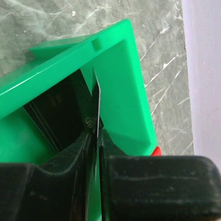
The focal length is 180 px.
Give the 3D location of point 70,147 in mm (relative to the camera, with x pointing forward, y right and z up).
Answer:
(98, -22, -20)

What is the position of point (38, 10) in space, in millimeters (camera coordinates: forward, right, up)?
(149, -61, 85)

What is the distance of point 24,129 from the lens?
0.509 ft

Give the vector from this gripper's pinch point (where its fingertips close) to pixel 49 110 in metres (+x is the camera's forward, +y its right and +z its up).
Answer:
(0.004, -0.043, 0.016)

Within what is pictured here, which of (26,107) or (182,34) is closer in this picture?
(26,107)

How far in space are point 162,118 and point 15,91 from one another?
316 millimetres

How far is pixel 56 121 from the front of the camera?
16.1 cm

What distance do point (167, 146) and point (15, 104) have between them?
371 millimetres

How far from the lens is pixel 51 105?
154 mm

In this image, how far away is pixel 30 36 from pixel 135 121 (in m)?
0.116

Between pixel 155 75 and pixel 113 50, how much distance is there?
0.644 feet

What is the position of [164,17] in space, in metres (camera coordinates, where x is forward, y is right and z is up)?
(0.298, 0.089, 0.153)

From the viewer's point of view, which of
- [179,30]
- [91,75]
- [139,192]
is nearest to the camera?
[139,192]

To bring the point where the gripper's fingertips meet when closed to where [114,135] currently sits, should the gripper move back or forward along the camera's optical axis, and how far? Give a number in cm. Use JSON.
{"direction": "forward", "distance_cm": 4.7}

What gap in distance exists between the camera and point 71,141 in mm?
177

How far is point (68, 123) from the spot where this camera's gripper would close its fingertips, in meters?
0.037

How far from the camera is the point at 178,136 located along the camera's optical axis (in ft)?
1.428

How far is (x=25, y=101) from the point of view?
77 millimetres

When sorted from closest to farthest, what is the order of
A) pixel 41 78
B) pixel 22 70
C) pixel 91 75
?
pixel 41 78 → pixel 22 70 → pixel 91 75

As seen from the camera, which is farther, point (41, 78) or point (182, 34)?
point (182, 34)

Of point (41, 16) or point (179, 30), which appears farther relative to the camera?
point (179, 30)

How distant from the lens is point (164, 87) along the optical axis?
1.107 feet

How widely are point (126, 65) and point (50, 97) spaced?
0.230ft

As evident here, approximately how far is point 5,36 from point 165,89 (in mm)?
279

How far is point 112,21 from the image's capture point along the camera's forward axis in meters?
0.214

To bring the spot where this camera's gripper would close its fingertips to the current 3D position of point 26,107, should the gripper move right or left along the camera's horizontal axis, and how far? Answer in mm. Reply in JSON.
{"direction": "left", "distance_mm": 59}

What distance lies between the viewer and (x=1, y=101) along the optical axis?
70mm
